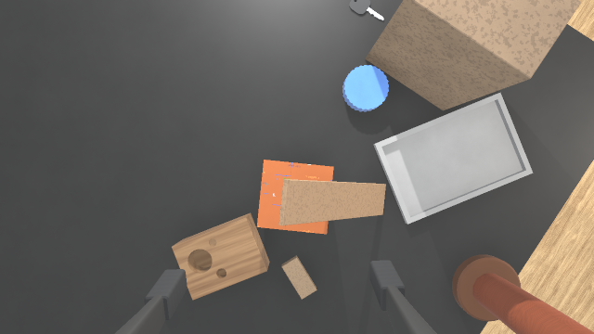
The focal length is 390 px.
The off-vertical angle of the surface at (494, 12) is 90°.
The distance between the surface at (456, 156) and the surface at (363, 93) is 16.3 cm.
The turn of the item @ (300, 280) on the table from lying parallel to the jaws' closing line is 61°.
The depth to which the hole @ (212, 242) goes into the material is 0.4 cm.
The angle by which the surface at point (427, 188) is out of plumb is 90°.
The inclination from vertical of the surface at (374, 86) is 90°.
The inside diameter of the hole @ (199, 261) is 3.2 cm.
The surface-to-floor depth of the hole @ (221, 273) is 1.4 cm.
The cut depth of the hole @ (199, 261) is 2.9 cm.
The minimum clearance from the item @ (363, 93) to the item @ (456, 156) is 4.6 cm.
